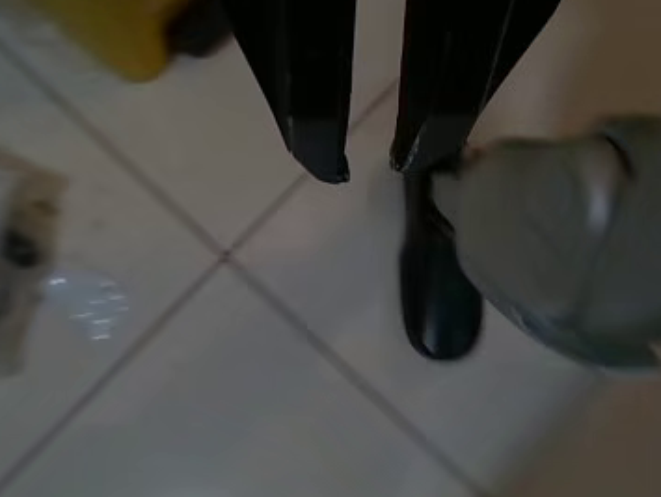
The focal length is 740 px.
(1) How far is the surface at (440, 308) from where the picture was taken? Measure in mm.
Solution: 620 mm
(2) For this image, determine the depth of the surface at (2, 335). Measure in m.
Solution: 0.594 m
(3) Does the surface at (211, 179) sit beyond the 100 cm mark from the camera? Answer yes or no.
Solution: no
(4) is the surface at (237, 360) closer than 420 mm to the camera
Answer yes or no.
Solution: no
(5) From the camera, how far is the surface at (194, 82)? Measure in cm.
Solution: 66.4 cm
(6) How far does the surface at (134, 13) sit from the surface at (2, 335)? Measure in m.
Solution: 0.280 m
